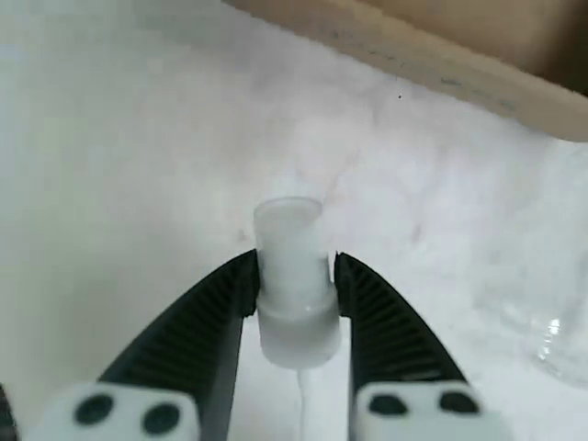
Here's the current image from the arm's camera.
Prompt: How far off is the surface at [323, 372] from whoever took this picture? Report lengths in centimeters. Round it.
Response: 21cm

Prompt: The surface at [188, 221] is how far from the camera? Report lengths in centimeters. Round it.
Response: 20cm

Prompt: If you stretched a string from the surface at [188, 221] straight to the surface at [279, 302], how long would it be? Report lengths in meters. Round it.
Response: 0.09m

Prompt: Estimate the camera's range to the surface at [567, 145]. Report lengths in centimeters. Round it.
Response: 19cm

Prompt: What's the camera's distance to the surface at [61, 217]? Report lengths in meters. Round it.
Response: 0.20m

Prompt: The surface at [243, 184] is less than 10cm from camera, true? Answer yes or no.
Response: no

